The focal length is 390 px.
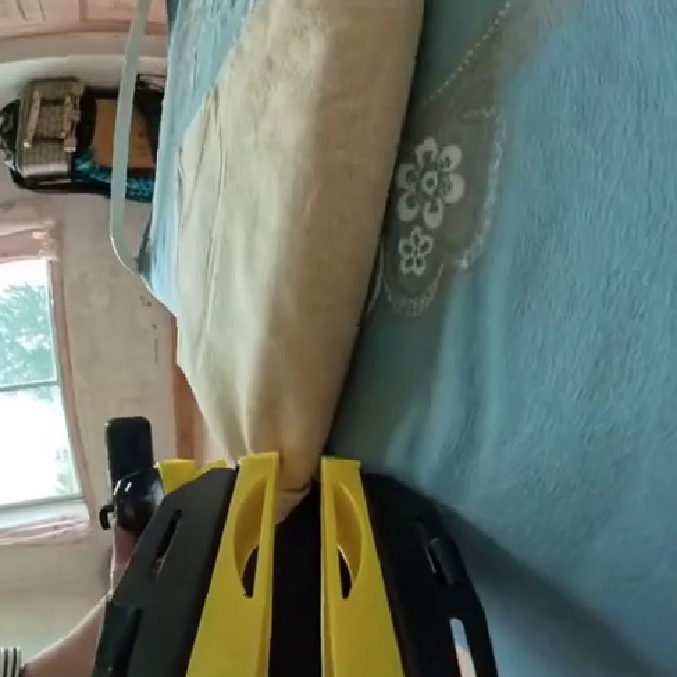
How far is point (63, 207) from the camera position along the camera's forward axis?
2595 mm

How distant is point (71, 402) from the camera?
9.817 ft

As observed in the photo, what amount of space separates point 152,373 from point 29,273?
1397 mm

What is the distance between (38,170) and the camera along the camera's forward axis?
1.79 m

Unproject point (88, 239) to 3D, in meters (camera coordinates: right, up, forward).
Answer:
(-1.920, 0.918, 2.771)

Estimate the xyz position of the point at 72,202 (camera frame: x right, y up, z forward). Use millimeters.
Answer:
(-1964, 1212, 2620)

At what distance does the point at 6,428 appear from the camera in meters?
2.79

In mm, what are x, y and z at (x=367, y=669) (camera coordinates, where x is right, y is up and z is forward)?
(7, -55, 50)

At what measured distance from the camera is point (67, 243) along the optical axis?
2687 millimetres

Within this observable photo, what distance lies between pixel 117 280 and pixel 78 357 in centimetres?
75.5

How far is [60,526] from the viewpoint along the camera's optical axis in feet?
9.85

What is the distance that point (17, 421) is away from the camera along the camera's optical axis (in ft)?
9.29

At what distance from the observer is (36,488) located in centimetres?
305.4

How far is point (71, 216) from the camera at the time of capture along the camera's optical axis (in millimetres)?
2647
